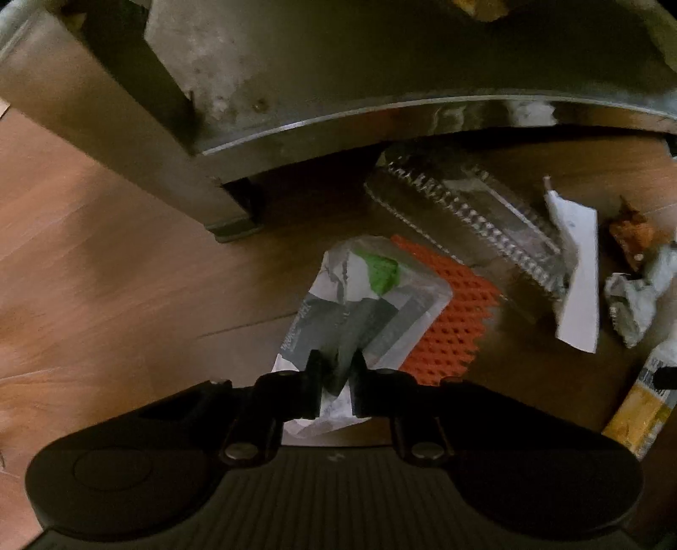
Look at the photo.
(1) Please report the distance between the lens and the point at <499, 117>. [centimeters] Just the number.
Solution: 12.0
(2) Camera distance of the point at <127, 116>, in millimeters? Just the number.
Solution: 64
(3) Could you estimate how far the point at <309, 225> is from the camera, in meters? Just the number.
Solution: 0.203
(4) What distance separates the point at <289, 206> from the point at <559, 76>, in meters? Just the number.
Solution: 0.182
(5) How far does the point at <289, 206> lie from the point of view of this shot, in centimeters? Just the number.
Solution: 20.4
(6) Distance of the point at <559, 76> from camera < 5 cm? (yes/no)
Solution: no
